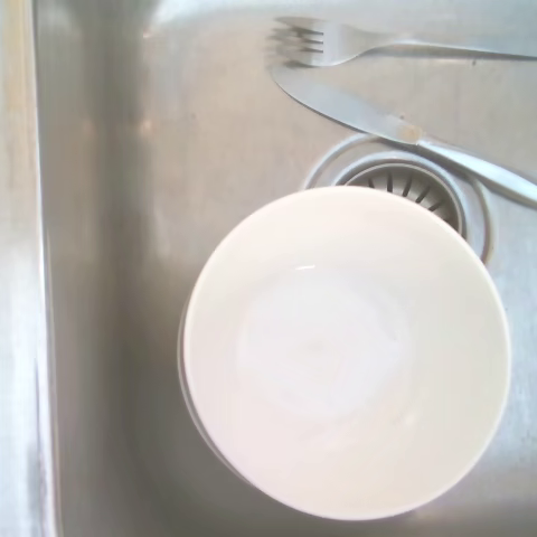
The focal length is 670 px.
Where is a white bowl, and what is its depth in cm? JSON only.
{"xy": [345, 352], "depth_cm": 33.5}
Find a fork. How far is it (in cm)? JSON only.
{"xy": [347, 41], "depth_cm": 41.9}
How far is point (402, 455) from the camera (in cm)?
31.4
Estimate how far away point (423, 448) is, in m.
0.312
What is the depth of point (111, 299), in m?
0.375
